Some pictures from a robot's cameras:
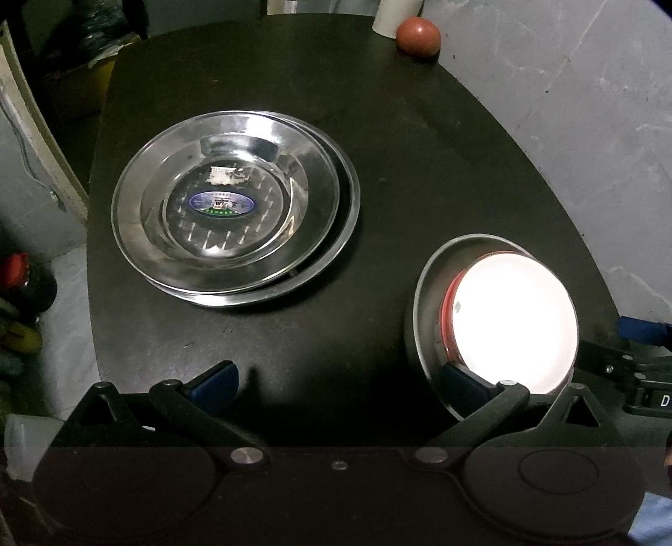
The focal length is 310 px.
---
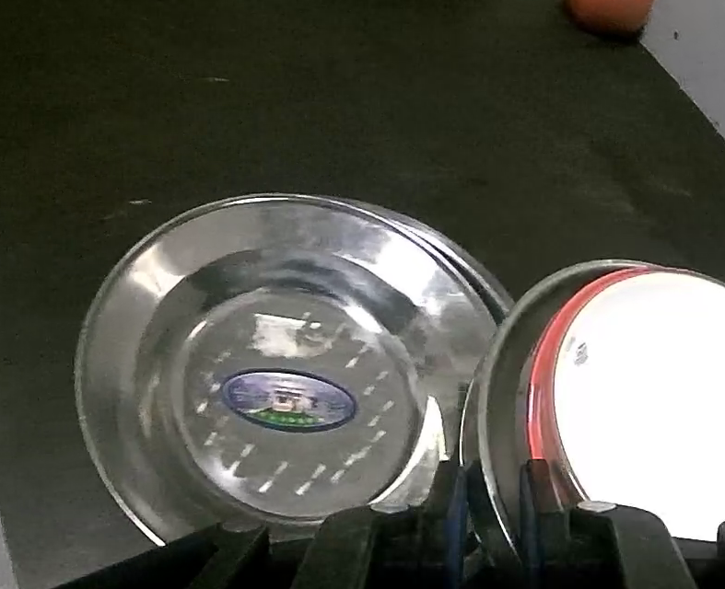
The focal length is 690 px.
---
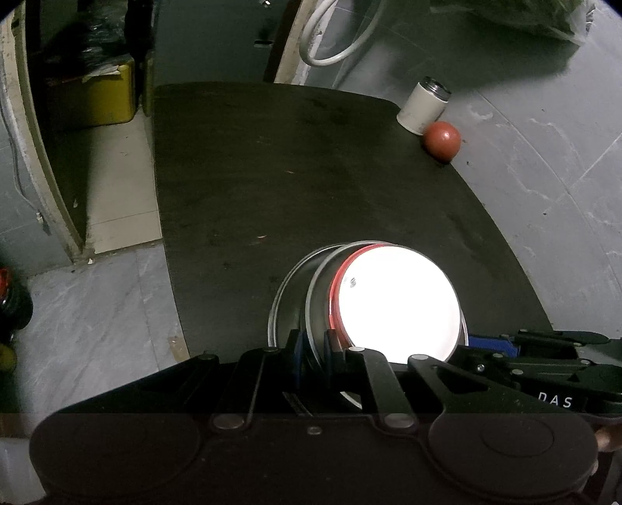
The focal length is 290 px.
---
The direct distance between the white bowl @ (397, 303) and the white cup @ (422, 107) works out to 44 cm.
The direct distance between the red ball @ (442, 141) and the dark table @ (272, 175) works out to 31 cm.
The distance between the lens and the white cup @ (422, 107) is 44 cm.
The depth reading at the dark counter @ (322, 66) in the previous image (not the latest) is 39 cm.
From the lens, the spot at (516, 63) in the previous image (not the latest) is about 44 cm away.
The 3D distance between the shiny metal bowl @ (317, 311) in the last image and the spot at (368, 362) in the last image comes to 7 cm.
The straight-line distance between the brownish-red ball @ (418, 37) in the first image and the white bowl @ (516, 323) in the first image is 43 cm.
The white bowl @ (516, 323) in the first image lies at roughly 16 cm from the camera.
